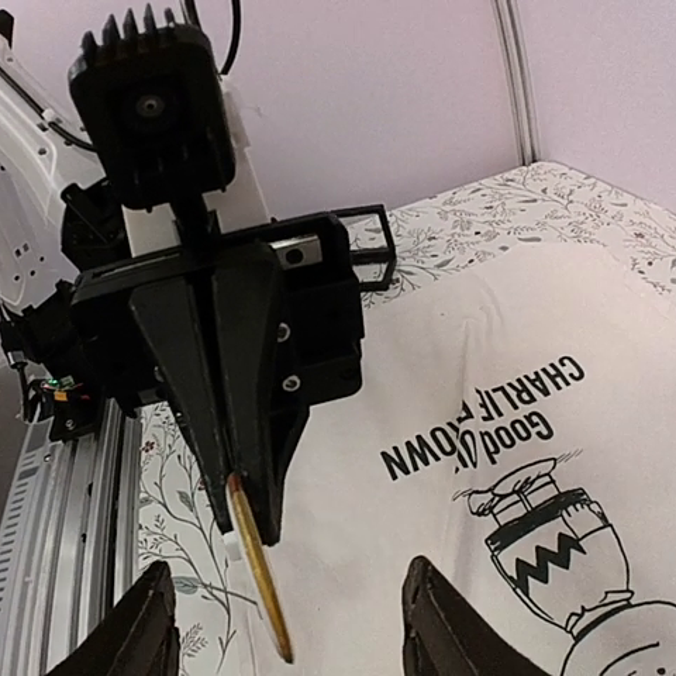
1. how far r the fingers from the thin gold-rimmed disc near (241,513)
The thin gold-rimmed disc near (241,513) is 0.7in away.
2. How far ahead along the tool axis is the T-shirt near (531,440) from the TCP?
7.6in ahead.
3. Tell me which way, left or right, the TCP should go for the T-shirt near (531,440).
For the T-shirt near (531,440), it's right.
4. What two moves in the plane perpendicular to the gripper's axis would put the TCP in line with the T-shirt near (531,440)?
Shift 7.2in right and 4.5in down.
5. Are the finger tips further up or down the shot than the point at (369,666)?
In the shot, the finger tips appear further up.
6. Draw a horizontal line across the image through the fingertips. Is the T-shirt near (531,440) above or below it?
The T-shirt near (531,440) appears above the fingertips in the image.
